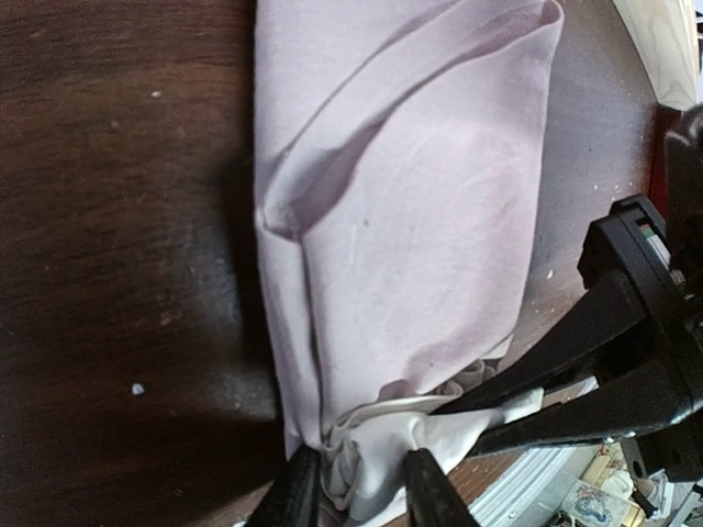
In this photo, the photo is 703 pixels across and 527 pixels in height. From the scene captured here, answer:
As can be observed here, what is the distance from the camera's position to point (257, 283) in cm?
7.6

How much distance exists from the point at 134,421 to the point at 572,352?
0.377 ft

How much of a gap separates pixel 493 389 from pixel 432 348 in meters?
0.023

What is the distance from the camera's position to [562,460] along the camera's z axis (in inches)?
14.05

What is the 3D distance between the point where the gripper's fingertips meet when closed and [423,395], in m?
0.027

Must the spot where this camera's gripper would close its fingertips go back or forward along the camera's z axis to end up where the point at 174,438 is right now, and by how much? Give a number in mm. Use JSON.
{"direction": "back", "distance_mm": 22}

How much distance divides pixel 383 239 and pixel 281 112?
0.124 ft

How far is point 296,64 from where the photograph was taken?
6.3cm

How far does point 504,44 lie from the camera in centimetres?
8.9

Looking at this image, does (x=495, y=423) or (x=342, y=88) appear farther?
(x=495, y=423)

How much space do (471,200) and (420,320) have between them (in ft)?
0.122

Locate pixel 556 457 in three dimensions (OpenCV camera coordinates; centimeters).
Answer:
(20.5, 19.3, 32.0)

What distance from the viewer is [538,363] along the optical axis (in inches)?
3.92

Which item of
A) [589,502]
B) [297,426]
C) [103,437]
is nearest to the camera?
[103,437]

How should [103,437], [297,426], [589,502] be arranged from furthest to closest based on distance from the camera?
[589,502], [297,426], [103,437]

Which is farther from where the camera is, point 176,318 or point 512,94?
point 512,94

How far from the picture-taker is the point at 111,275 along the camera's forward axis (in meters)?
0.057

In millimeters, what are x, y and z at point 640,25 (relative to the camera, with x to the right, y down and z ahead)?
(210, -187, 179)

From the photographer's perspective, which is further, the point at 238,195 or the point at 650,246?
the point at 650,246

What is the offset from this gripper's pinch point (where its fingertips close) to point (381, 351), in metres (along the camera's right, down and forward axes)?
(0.004, -0.032, 0.003)

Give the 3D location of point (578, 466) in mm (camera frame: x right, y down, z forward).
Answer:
(391, 346, 527)

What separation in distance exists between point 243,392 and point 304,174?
2.02 inches

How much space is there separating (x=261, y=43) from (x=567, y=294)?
20.5cm

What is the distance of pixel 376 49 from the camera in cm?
7.1

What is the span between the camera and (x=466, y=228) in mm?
103

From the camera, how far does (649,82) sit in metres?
0.255

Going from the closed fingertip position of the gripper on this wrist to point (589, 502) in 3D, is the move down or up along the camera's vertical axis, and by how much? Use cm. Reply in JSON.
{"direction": "down", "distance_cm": 41.1}
